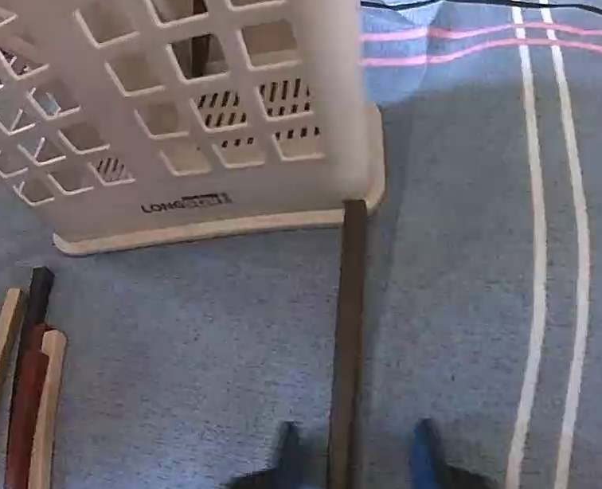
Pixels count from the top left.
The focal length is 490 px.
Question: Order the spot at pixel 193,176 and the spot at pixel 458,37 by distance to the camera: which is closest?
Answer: The closer one is the spot at pixel 193,176.

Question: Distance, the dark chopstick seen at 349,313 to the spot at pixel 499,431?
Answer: I get 5.9 cm.

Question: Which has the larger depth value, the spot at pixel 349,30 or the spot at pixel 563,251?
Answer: the spot at pixel 563,251

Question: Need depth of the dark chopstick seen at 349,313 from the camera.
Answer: Depth: 15.3 cm.

